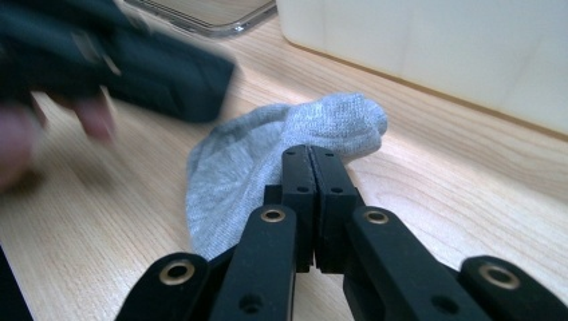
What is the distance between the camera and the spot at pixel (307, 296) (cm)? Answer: About 11.4 cm.
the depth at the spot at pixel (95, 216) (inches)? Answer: That's 5.9 in.
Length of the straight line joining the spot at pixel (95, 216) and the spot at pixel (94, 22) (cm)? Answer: It comes to 9.6 cm.
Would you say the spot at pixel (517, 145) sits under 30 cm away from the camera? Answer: Yes.
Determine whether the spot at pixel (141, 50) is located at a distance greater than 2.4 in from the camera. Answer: Yes.
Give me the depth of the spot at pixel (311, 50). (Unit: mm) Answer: 225 mm.
